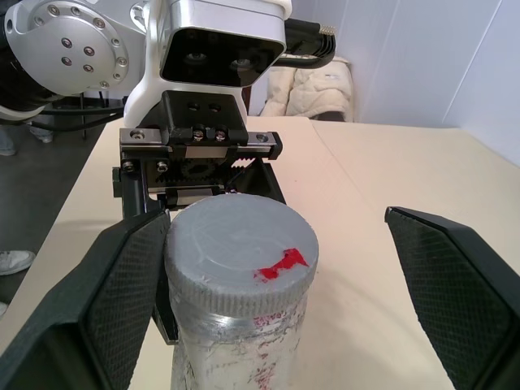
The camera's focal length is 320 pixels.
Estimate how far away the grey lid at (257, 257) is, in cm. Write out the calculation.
Real size ≈ 4.1 cm
Endpoints: (167, 246), (316, 265)
Size in the image = √((316 − 167)² + (265 − 246)²) = 150 px
Distance from the camera = focal length × real size ÷ size in the image = 320 × 4.1 ÷ 150 = 8.7 cm
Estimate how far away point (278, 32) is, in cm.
11.7
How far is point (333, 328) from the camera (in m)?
0.284
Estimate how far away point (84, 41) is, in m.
0.176
